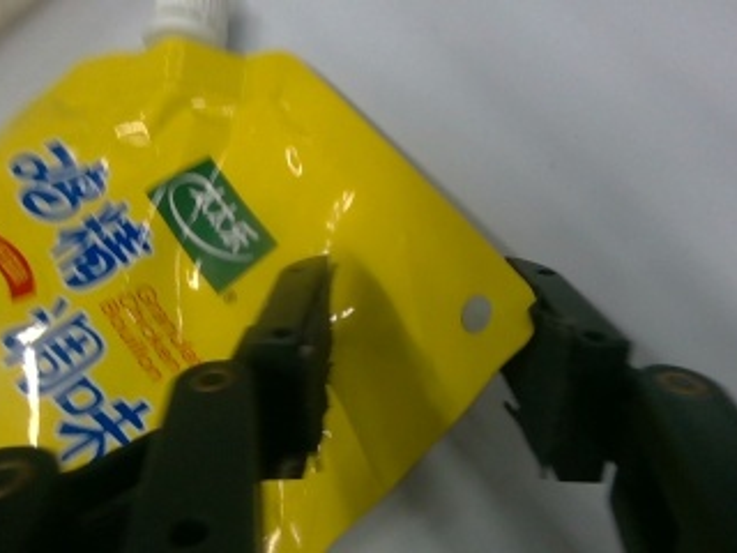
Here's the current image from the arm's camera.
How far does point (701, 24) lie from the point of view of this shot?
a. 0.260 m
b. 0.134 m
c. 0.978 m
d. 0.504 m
b
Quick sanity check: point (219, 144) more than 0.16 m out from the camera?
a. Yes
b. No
b
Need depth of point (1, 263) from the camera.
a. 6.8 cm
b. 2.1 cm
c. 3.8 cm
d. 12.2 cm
d
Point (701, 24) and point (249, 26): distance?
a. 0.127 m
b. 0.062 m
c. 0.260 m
a
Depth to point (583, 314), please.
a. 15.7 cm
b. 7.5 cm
b
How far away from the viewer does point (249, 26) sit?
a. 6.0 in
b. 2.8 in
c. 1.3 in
a
